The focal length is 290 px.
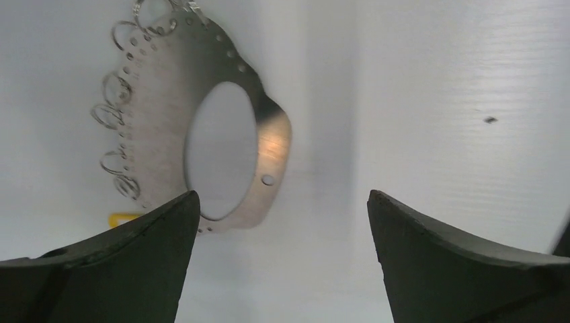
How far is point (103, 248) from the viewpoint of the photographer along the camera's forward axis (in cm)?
7.6

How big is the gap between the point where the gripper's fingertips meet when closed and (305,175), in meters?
0.05

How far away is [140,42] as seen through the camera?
0.573ft

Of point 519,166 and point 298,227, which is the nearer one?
point 519,166

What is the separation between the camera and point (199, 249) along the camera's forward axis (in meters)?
0.26

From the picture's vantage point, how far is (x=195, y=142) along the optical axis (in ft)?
0.66

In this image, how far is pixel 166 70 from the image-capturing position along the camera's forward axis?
0.588ft

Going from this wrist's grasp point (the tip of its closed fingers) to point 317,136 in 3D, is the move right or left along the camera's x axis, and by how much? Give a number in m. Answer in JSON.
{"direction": "right", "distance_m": 0.021}

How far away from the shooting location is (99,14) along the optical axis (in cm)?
17.2

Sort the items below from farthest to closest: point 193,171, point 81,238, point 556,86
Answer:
point 81,238 → point 193,171 → point 556,86

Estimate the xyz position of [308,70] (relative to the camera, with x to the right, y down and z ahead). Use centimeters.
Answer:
(1.2, -5.1, 15.9)

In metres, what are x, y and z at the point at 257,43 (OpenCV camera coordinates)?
(-0.016, -0.065, 0.158)

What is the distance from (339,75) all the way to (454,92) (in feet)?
0.20

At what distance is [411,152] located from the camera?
16.8 cm

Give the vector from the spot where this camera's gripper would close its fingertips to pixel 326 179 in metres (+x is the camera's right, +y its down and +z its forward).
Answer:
(0.028, -0.007, 0.041)

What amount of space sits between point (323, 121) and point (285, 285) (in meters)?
0.16

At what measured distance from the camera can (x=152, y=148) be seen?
214 millimetres

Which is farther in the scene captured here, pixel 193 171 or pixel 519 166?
pixel 193 171

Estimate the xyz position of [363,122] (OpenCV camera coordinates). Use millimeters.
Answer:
(44, -23, 165)

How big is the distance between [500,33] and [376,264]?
16.3 cm

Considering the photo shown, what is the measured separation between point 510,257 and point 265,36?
14.2 centimetres

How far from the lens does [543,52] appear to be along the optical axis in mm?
130

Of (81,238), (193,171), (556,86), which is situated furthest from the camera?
(81,238)

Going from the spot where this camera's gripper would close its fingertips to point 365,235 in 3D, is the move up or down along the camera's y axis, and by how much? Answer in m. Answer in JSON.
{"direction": "down", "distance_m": 0.034}

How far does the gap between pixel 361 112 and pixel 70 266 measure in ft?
0.47

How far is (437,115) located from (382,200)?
61mm

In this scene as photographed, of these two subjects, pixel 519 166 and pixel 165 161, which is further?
pixel 165 161
